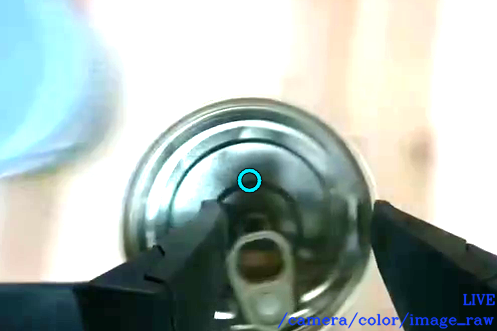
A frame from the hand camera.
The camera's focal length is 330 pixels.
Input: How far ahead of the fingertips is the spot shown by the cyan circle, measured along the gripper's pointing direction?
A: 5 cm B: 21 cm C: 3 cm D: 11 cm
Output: C
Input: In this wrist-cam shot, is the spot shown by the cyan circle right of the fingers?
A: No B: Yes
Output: A
